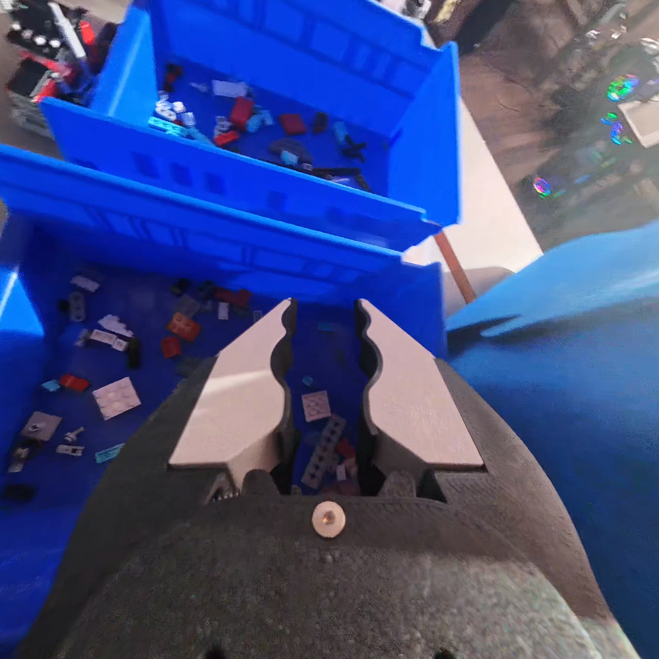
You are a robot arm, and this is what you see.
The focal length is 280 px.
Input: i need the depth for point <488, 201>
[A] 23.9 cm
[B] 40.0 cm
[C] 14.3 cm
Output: [B]
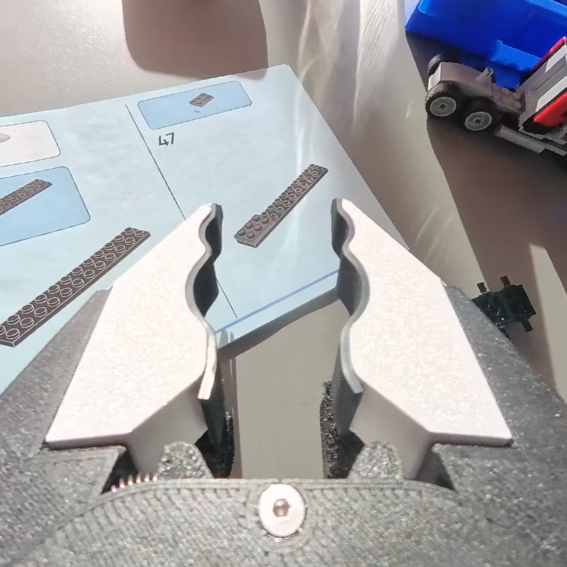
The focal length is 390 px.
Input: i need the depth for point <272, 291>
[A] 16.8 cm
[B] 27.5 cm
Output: [A]
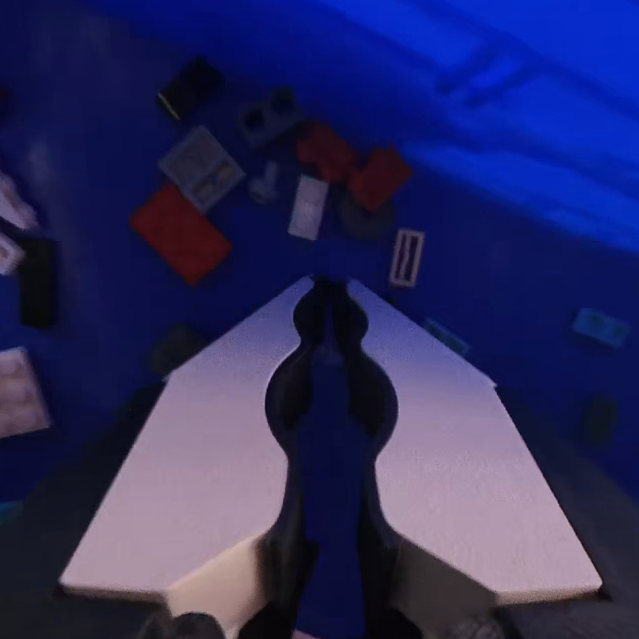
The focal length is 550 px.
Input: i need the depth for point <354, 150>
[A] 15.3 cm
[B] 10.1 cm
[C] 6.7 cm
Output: [A]
